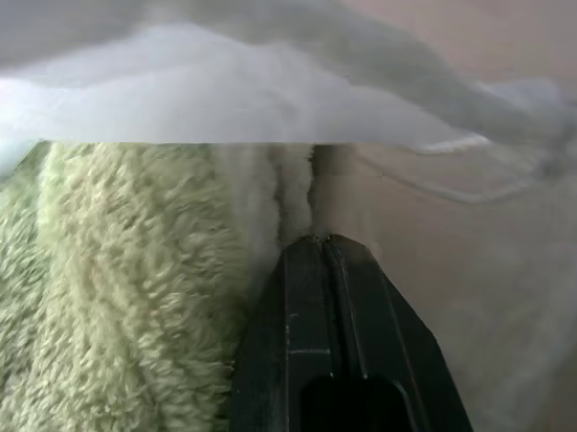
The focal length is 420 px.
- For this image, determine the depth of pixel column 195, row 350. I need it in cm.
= 6.7
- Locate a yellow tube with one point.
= no yellow tube visible
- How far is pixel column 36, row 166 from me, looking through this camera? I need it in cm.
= 9.3
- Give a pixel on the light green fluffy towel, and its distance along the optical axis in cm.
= column 104, row 320, 7.0 centimeters
